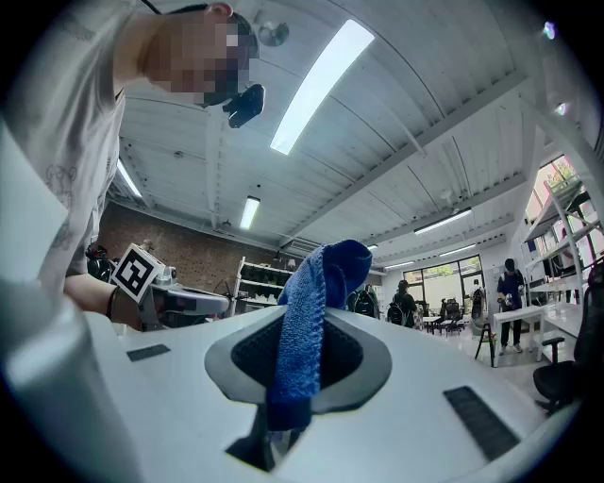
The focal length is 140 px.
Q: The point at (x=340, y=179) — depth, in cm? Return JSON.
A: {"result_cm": 204.4}
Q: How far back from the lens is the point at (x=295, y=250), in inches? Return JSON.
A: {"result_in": 169.7}
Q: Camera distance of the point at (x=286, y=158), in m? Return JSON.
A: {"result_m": 1.774}
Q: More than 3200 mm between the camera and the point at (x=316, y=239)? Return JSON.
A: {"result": true}
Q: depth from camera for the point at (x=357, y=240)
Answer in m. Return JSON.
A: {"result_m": 4.048}
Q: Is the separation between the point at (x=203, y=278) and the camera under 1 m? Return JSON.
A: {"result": false}
